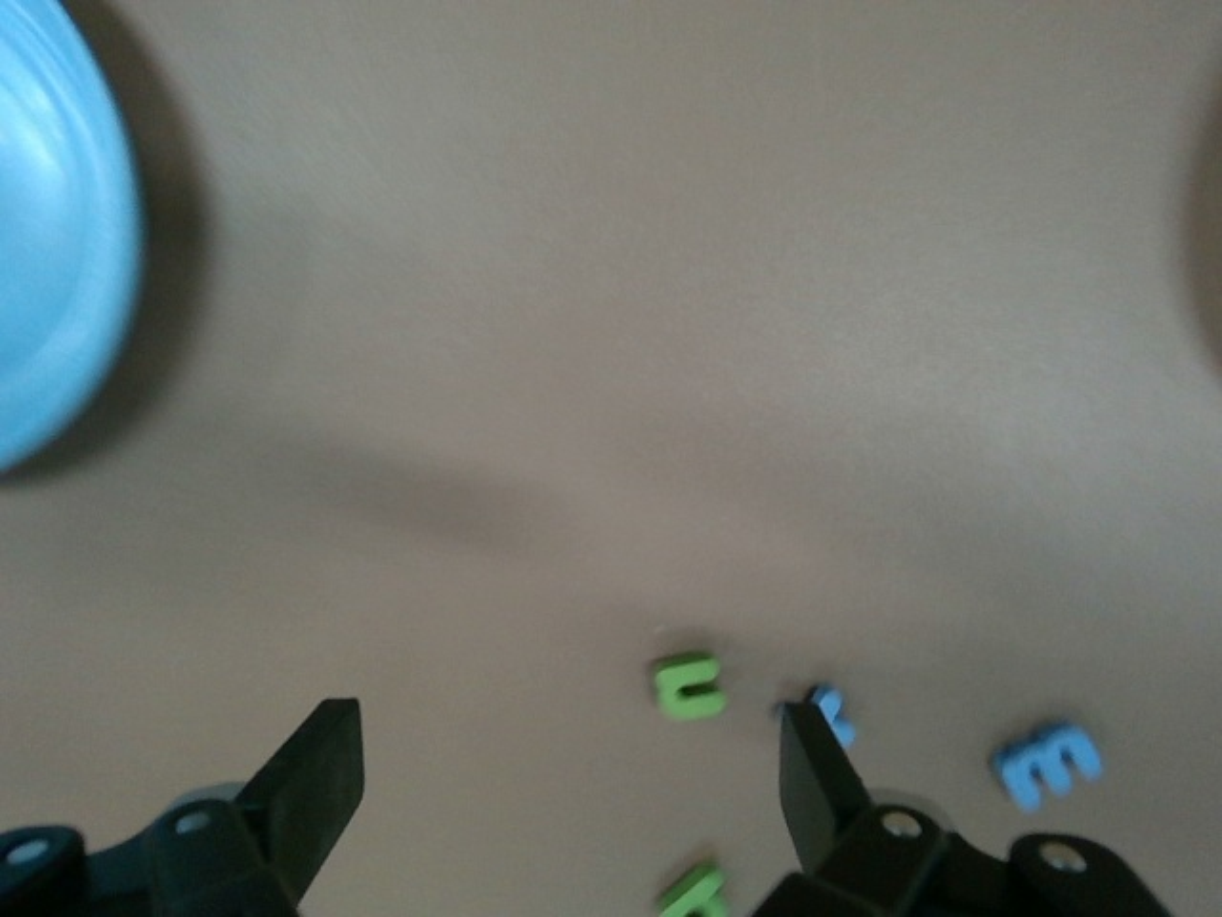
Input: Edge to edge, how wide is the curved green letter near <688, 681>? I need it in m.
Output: Something like 0.026 metres.
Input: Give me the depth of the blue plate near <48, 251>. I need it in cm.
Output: Looks like 25.1 centimetres.
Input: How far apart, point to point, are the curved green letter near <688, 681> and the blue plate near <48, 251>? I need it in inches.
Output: 10.9 inches or so.
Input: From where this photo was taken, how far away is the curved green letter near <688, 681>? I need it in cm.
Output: Depth: 29.0 centimetres.
